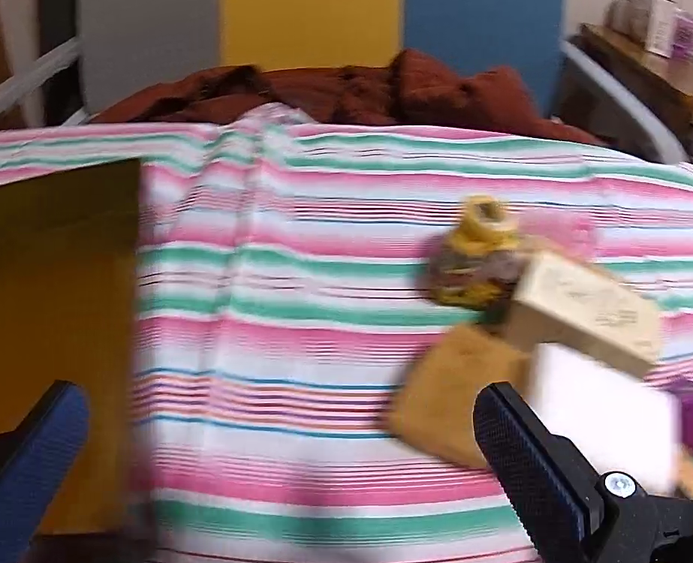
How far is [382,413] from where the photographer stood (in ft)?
0.80

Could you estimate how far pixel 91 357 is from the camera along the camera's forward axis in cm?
24.6

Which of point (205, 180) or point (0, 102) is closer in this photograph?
point (205, 180)

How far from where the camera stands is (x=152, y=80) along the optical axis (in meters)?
0.91

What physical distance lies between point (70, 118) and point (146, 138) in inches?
30.57

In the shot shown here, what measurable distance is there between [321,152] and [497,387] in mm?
365

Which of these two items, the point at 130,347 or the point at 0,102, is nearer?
the point at 130,347

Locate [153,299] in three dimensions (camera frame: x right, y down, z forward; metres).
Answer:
(-0.125, 0.013, 0.283)

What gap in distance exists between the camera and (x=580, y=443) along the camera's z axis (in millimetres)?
184

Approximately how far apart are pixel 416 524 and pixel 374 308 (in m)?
0.14

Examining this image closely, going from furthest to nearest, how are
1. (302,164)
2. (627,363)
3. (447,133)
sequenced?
(447,133)
(302,164)
(627,363)

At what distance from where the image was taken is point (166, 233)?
33.3cm

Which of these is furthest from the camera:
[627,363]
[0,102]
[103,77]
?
[103,77]

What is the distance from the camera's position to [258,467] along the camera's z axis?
21.1 cm

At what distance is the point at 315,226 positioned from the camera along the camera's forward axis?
351 mm

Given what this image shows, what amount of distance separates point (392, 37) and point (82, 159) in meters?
0.68

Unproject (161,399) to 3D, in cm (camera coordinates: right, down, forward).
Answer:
(-9.8, 6.6, 23.1)

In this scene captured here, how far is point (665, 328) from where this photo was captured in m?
0.29

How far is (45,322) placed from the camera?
0.855 feet

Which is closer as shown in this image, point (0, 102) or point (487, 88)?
point (487, 88)

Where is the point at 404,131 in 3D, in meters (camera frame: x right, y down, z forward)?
(0.064, -0.156, 0.468)

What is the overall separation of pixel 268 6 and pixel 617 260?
821 millimetres

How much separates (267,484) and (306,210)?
8.74 inches
